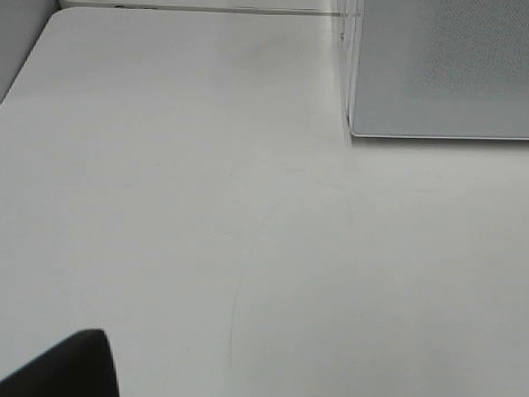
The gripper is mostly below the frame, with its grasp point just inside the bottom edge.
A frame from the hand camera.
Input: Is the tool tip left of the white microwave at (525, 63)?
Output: Yep.
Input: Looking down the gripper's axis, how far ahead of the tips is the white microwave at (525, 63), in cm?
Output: I'd say 40.2cm.
